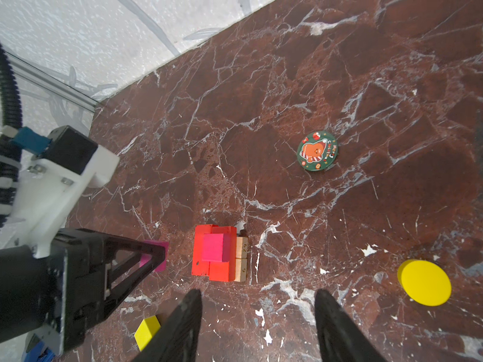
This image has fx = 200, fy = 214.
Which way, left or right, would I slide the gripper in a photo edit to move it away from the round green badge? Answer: Left.
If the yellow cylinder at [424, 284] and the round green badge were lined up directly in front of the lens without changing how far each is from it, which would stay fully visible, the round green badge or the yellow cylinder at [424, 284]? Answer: The yellow cylinder.
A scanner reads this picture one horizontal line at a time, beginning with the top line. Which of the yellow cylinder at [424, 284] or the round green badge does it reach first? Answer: The round green badge.
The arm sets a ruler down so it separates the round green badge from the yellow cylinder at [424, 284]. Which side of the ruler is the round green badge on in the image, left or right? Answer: Left.
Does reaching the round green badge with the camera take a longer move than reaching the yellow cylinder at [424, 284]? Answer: Yes.
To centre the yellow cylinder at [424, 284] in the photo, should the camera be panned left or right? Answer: Right.
